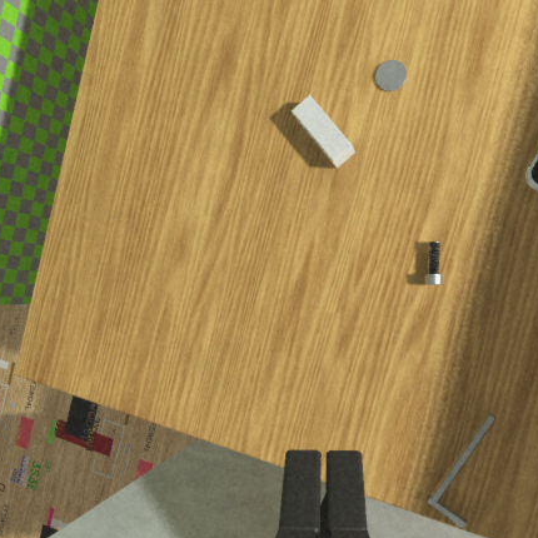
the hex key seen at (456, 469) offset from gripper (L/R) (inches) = 4 to the right
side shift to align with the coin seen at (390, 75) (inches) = 2 to the right
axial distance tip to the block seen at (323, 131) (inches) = 10
